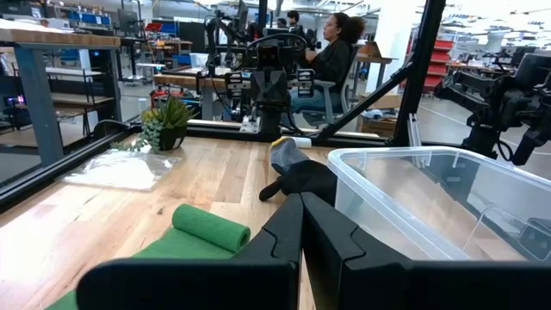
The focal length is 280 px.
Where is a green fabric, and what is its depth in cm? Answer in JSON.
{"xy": [219, 231], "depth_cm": 35.9}
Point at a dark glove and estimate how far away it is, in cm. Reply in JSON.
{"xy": [308, 176], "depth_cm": 47.4}
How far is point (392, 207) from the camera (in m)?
0.180
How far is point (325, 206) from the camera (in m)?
0.091
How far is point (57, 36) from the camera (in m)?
1.242
